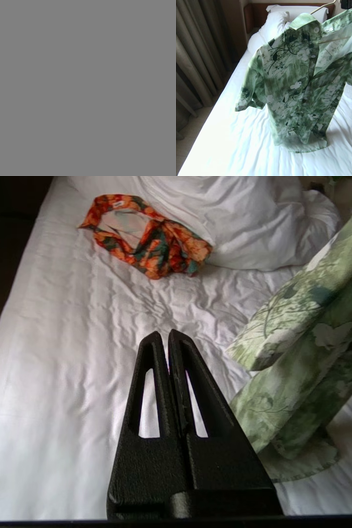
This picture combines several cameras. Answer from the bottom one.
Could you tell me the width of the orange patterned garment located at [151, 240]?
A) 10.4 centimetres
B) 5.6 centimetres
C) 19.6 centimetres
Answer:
C
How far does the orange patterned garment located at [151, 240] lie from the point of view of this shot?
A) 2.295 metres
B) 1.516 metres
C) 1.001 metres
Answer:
C
